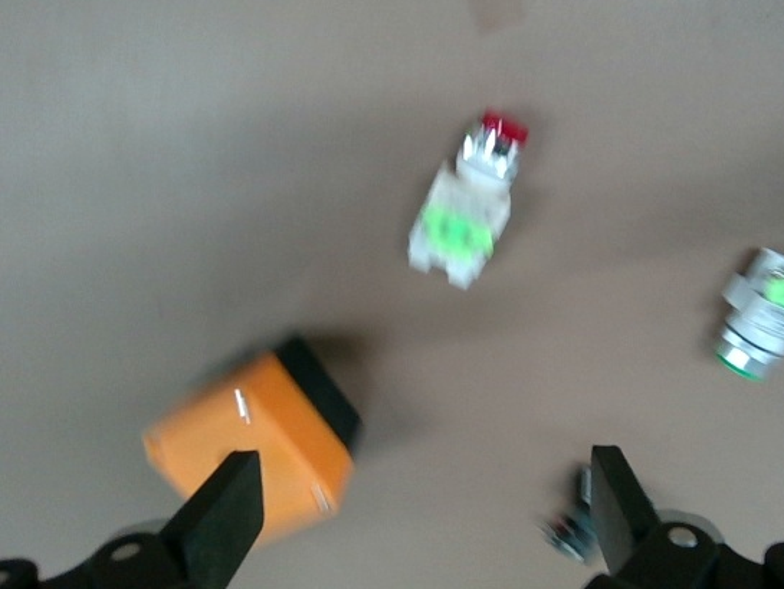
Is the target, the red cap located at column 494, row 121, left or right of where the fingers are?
Right.

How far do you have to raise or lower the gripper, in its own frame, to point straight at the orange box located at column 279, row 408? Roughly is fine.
Down by 3 cm.

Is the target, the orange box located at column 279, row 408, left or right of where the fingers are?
Left.

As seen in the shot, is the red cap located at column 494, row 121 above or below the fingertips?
Above.

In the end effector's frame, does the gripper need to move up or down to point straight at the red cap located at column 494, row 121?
Up.

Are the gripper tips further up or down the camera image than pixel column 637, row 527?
Up.

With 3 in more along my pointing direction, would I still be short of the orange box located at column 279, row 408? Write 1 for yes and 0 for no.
1

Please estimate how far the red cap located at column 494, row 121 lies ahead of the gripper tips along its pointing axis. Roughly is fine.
10 cm.

